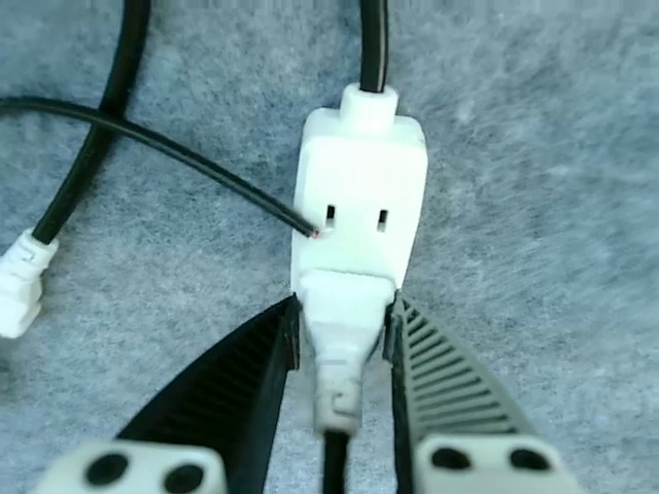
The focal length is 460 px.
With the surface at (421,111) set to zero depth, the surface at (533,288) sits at 4 cm.
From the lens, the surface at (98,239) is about 17 cm away.
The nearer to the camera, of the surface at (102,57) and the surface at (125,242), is the surface at (102,57).
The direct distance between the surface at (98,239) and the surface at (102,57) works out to 7 cm.
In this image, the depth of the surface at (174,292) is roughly 19 cm.
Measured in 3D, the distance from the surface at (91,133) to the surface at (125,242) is 4 cm.
